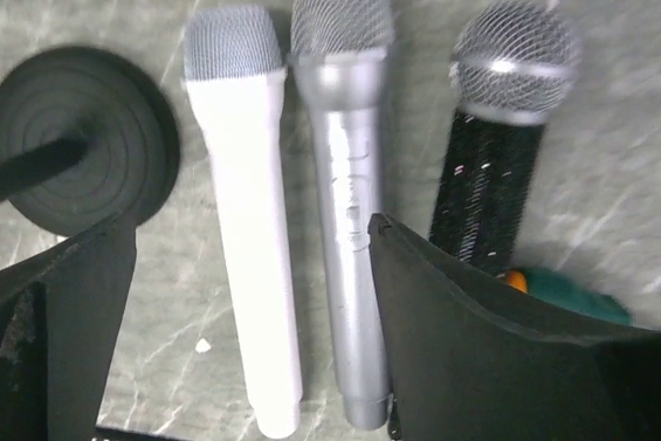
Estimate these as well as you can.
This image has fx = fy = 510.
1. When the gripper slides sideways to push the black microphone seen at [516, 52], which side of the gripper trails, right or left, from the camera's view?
left
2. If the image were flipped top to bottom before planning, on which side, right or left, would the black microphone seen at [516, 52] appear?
right
